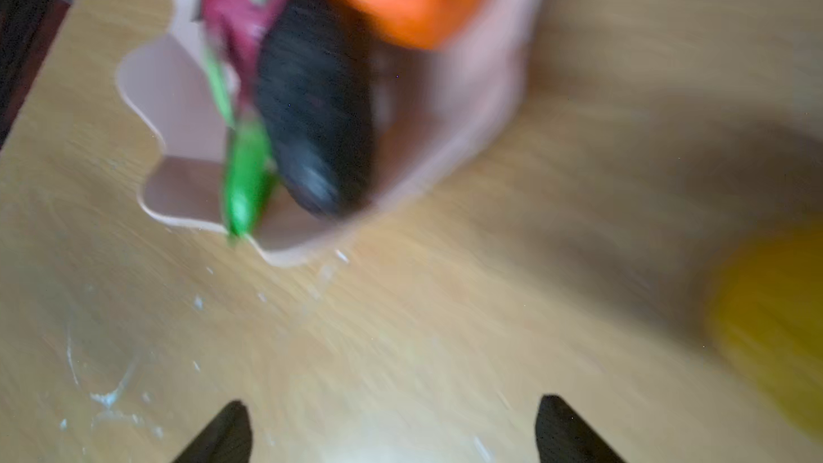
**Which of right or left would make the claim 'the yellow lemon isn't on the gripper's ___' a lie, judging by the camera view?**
right

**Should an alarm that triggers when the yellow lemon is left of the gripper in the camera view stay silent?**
yes

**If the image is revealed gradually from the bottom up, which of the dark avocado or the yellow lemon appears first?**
the yellow lemon

